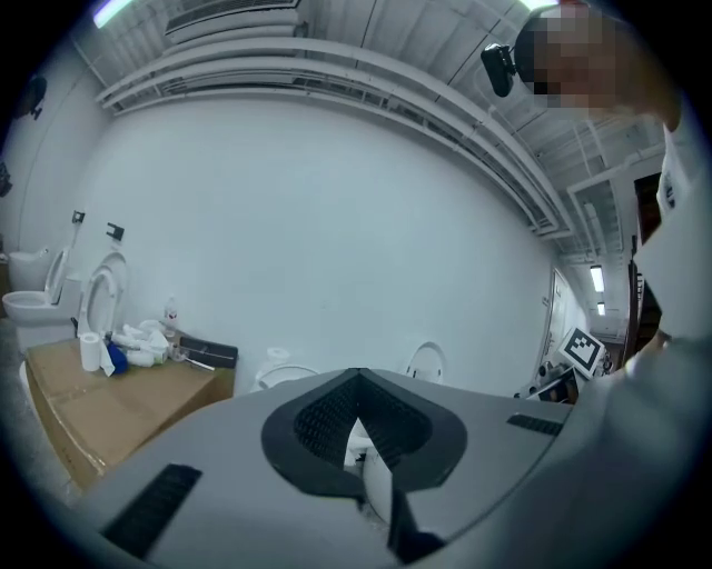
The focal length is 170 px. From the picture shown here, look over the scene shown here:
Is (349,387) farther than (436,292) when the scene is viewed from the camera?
No

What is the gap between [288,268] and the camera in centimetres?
87.0

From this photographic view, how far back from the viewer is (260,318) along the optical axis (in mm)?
817

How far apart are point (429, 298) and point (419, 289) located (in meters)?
0.099

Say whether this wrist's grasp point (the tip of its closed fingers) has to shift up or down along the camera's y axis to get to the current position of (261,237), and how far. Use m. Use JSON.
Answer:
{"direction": "up", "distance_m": 0.318}

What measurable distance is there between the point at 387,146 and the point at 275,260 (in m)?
1.195

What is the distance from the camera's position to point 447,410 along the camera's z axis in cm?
5.5

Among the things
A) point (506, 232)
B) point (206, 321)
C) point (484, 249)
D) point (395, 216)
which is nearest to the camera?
point (206, 321)

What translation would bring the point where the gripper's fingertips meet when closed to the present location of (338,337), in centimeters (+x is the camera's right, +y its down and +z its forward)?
(-10.1, 23.9, 79.6)

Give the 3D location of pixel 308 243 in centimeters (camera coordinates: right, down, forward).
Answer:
(-26.1, -22.8, 90.5)

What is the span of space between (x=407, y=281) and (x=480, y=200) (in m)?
1.185

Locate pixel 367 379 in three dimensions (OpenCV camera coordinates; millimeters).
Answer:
(7, 57, 92)

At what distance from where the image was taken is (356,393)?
0.097 metres

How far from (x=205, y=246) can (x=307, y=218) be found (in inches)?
24.50

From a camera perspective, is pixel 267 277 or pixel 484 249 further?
pixel 484 249

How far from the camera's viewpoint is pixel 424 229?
1093 mm

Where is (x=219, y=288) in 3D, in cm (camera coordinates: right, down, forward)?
(-73.7, 2.0, 77.0)

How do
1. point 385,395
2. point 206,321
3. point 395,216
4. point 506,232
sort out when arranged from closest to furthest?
point 385,395, point 206,321, point 395,216, point 506,232

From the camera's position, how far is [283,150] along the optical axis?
35.35 inches

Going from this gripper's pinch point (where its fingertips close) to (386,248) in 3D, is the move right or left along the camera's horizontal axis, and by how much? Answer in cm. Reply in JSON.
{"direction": "right", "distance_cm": 18.3}

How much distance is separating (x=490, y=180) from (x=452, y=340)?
1699 millimetres

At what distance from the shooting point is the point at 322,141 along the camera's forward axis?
96.4 cm

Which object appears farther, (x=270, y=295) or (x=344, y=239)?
(x=344, y=239)

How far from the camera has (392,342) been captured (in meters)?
0.978

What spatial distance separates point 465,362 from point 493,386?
0.599 metres

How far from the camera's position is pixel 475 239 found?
47.99 inches

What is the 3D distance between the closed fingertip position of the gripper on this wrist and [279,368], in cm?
60.3
